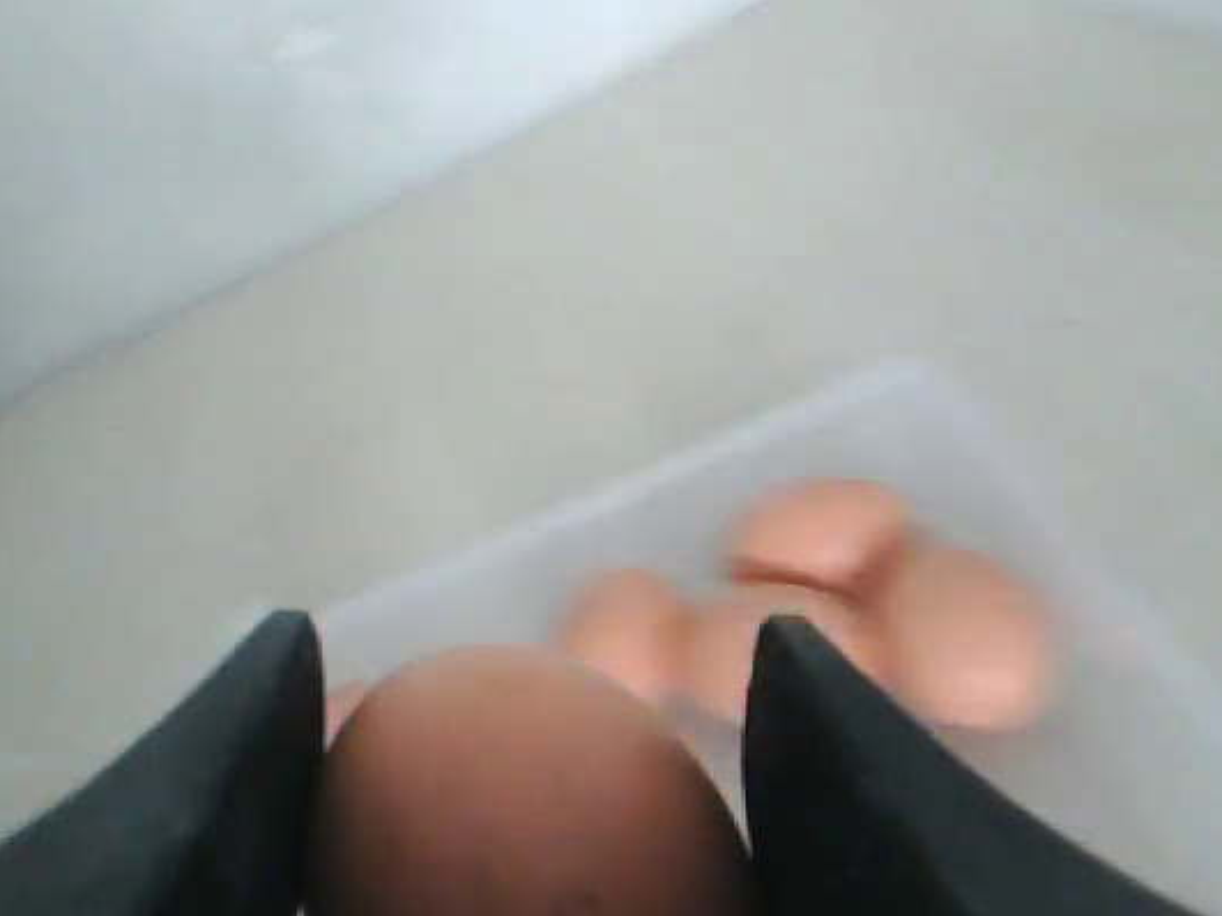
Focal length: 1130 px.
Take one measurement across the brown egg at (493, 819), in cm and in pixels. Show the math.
True size ~ 3.8 cm
Endpoints: (314, 819), (730, 819)
Size in the image = 730 - 314 = 416 px
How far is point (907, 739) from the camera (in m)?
0.09
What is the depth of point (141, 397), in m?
0.75
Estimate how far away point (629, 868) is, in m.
0.09
